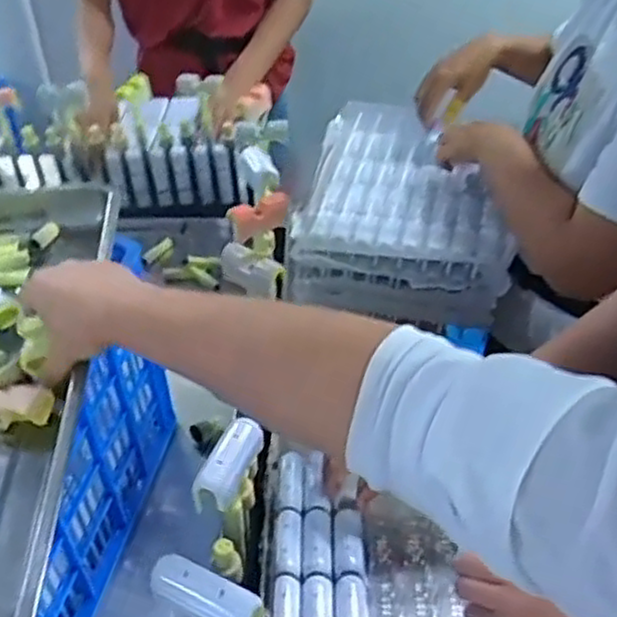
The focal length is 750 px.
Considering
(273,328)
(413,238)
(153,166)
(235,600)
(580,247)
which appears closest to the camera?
(273,328)

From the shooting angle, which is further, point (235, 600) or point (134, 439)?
point (134, 439)

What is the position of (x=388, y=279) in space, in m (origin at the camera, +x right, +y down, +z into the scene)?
(0.103, -0.036, 0.983)

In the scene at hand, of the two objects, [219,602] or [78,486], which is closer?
[219,602]

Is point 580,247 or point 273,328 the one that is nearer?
point 273,328

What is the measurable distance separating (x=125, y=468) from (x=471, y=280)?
484 mm

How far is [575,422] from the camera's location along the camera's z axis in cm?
30.9

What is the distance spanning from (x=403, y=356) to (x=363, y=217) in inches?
26.68

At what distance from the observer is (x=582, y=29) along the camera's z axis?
3.175ft

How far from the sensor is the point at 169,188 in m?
1.336

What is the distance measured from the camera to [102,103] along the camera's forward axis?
1436 mm

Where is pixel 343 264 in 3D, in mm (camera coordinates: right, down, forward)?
(45, -57, 1002)

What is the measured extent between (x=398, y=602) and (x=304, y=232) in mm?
471

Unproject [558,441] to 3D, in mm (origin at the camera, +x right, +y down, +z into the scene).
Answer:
(103, 55, 312)

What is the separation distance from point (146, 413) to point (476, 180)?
55.3 cm

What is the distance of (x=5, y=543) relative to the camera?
505mm

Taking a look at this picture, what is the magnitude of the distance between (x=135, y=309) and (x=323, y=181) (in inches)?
26.50

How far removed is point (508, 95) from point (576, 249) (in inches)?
15.74

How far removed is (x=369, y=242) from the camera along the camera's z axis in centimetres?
99.5

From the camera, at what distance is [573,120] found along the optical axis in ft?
2.953

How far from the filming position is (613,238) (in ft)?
2.680

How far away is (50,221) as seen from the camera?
0.834m

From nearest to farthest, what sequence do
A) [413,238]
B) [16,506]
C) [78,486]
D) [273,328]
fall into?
[273,328]
[16,506]
[78,486]
[413,238]
